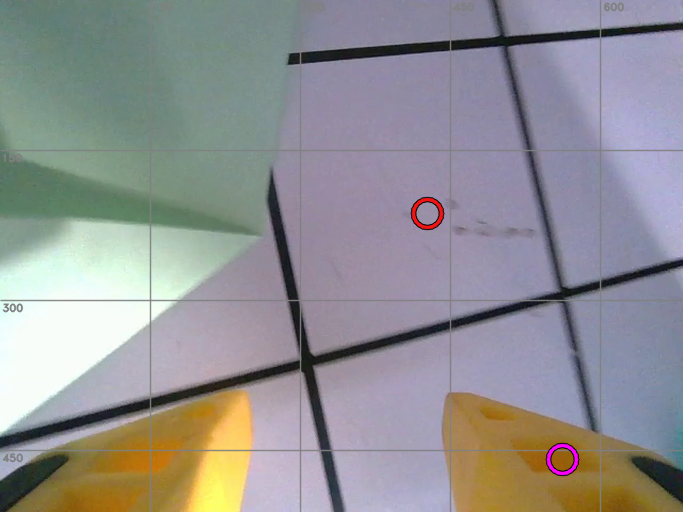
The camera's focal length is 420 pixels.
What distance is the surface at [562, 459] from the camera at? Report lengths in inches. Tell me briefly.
Depth: 2.8 inches.

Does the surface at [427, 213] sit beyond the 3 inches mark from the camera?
yep

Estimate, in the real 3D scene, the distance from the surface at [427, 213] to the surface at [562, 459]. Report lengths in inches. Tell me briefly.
About 3.7 inches.

